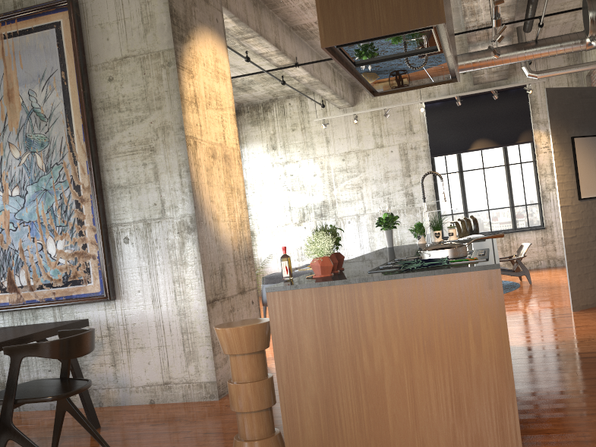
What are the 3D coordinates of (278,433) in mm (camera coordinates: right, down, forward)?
(-136, 1450, 4603)

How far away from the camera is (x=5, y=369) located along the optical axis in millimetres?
7319

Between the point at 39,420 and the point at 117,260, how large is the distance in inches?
70.0

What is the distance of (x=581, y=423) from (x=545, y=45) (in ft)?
30.4

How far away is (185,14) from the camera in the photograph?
7.07 metres

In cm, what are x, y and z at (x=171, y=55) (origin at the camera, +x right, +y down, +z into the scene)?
(-125, -166, 670)

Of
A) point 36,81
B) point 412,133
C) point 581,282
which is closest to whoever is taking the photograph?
point 36,81

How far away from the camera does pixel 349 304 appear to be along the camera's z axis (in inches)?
140

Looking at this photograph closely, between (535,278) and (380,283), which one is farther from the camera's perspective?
(535,278)

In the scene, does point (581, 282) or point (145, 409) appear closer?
point (145, 409)

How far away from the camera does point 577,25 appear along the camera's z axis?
14389 mm

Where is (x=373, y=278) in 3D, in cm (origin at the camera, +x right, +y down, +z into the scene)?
(40, 29, 352)

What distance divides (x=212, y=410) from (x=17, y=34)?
4383mm

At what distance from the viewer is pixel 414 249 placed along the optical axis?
6.29m

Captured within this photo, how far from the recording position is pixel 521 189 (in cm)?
1651

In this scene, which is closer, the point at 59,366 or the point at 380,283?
the point at 380,283

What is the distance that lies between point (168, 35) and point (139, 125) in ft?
3.07

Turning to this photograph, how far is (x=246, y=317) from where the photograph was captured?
7618 mm

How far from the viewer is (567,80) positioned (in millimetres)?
16079

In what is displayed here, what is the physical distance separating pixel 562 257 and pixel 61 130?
1286 centimetres

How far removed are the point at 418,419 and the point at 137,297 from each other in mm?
4084

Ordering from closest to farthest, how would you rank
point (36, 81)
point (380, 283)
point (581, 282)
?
1. point (380, 283)
2. point (36, 81)
3. point (581, 282)

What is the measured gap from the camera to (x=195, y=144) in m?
6.88
